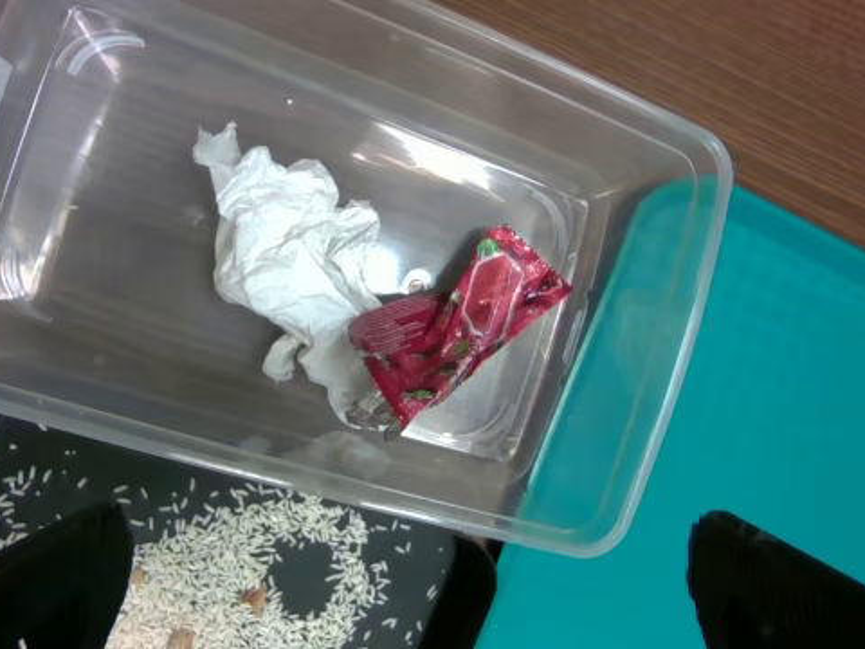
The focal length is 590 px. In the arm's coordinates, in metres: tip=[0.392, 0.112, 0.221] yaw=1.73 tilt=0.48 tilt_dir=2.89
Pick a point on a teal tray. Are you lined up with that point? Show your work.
Teal tray: pixel (826, 438)
Going straight down, the gripper lands at: (328, 385)
Error right in the picture ~ 0.330 m
Error up in the picture ~ -0.042 m
Picture right, in the arm's axes = (cos(yaw), sin(yaw)) = (cos(1.73), sin(1.73)) = (-0.159, 0.987)
Picture up, in the arm's axes = (-sin(yaw), cos(yaw)) = (-0.987, -0.159)
Move = error right * picture right + error up * picture up = 0.330 * (-0.159, 0.987) + (-0.042) * (-0.987, -0.159) = (-0.011, 0.332) m
Target = tip + move = (0.392, 0.112) + (-0.011, 0.332) = (0.381, 0.444) m
Distance to move = sqrt((-0.011)**2 + 0.332**2) = 0.332 m
Lined up (within 0.02 m)? 0.332 >= 0.02, so no
